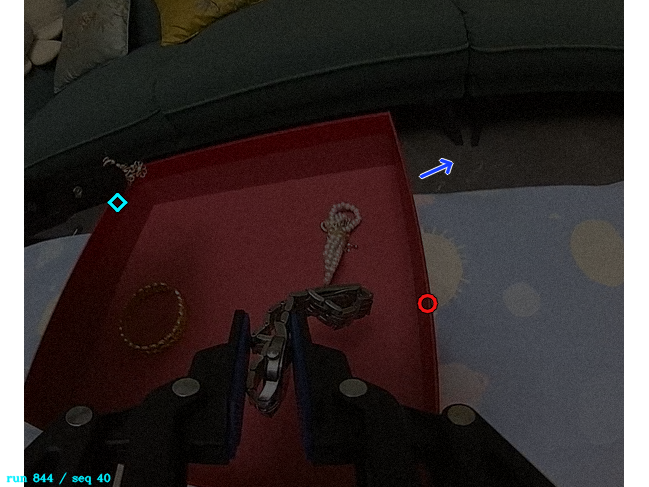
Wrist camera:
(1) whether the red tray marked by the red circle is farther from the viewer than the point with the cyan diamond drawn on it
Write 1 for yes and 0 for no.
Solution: 0
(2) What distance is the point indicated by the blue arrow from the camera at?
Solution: 0.820 metres
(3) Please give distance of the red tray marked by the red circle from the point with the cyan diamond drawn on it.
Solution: 0.261 metres
